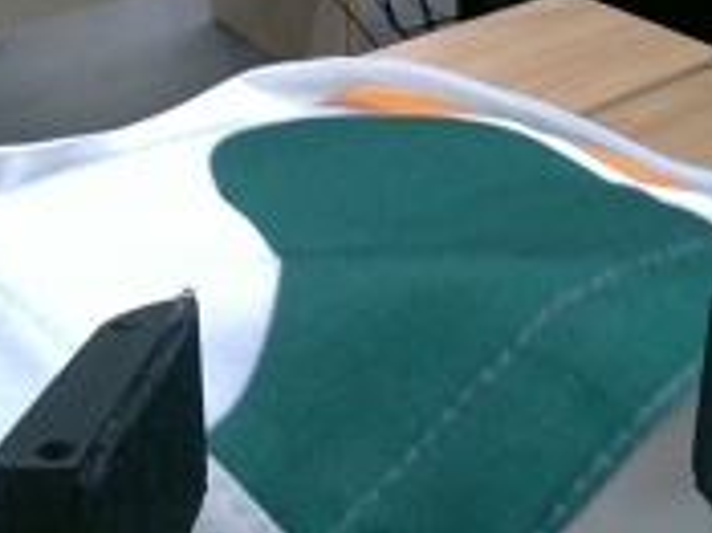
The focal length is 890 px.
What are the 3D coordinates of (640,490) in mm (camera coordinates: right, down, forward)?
(91, 72, 277)

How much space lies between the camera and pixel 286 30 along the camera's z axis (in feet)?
6.569

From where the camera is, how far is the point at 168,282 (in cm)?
16.1

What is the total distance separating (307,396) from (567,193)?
0.088m

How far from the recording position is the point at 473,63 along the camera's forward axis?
2.104 feet

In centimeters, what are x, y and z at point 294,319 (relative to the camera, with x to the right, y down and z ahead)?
(-1.1, 0.9, 15.4)

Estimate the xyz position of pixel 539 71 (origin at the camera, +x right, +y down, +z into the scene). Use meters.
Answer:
(0.130, -0.138, 0.631)

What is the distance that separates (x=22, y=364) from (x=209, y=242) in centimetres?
5.1

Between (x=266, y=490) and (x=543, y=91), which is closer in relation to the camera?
(x=266, y=490)

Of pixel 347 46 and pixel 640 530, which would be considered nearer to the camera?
pixel 640 530

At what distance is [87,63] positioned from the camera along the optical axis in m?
2.078

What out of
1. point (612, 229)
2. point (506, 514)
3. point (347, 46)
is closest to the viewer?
point (506, 514)

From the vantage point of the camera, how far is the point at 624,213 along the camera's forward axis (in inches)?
7.56

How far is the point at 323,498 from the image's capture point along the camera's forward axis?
13.4cm

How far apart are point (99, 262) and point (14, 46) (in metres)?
2.211

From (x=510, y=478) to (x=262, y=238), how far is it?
71 mm

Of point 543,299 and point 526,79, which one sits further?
point 526,79

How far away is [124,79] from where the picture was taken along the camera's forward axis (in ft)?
6.598

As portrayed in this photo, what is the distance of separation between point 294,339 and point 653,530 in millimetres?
179

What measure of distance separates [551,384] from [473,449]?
0.057 feet

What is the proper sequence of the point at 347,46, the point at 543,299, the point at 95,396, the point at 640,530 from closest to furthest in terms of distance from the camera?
the point at 95,396, the point at 543,299, the point at 640,530, the point at 347,46

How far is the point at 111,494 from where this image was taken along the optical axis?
7.1cm

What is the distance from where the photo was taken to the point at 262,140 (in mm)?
213
